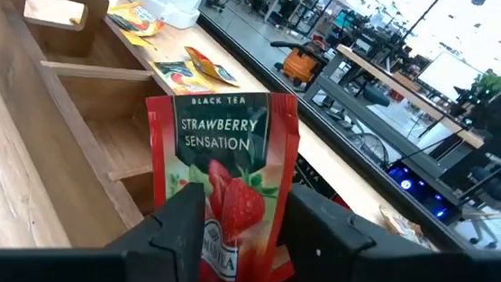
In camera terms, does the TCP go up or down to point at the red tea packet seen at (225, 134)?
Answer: Up.
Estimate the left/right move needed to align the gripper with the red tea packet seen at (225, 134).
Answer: Left: 0.7 centimetres.
